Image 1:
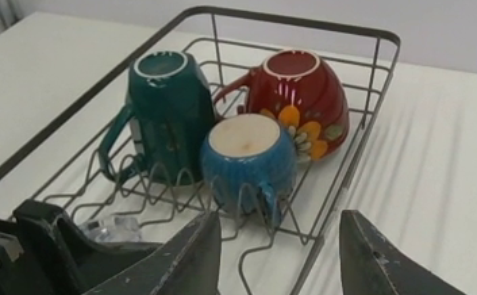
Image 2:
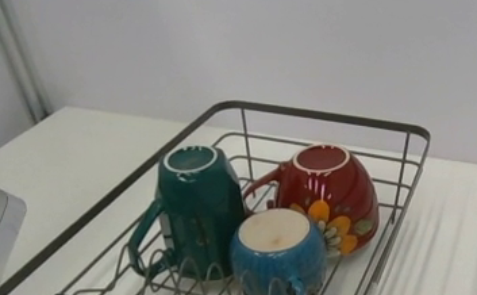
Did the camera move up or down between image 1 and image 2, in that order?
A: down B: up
B
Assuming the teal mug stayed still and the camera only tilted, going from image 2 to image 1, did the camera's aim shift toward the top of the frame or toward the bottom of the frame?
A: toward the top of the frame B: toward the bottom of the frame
B
